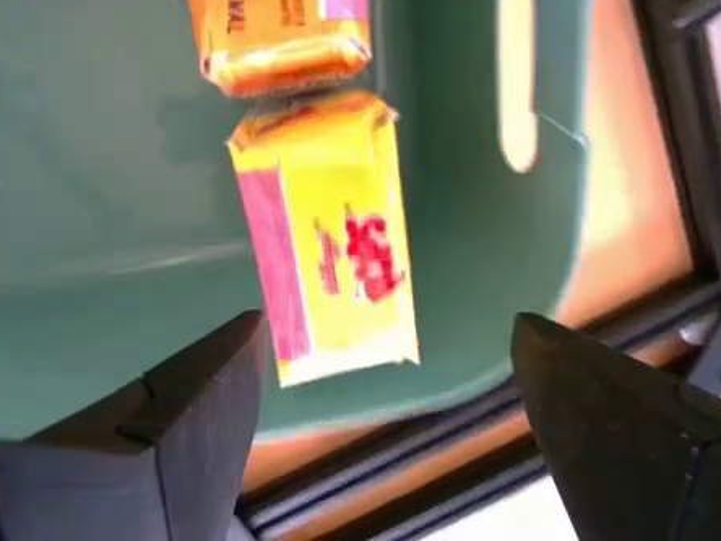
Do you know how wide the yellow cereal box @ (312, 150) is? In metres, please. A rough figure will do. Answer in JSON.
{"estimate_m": 0.04}

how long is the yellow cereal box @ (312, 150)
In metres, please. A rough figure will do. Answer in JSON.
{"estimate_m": 0.07}

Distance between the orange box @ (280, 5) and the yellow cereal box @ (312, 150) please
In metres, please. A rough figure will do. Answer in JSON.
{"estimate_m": 0.03}

